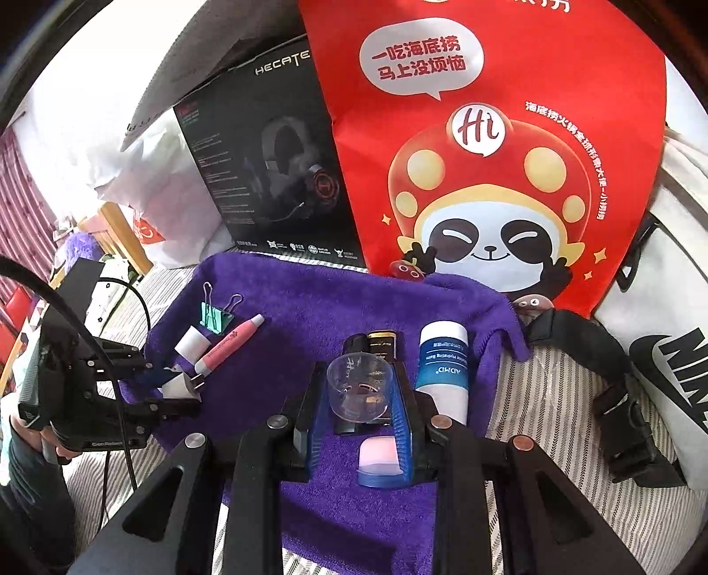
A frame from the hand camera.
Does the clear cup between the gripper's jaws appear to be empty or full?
The clear cup appears to be empty.
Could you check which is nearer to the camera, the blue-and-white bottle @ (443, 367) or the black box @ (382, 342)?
The blue-and-white bottle.
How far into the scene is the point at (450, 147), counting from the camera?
14.3cm.
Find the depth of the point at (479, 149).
13.5cm.
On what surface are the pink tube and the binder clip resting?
They are resting on a purple cloth that resembles a towel.
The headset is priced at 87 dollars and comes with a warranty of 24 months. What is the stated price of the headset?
87 dollars
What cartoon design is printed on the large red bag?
The bag shows a smiling panda wearing a red mushroom-shaped cap with yellow spots.
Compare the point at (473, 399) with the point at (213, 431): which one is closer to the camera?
The point at (473, 399).
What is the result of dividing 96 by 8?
12
